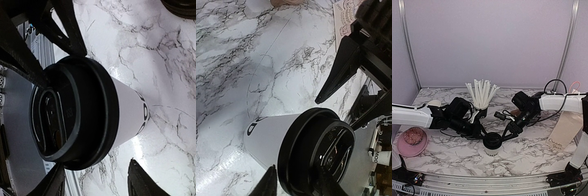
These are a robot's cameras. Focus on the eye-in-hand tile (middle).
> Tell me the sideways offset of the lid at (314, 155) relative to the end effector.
Right 11 mm.
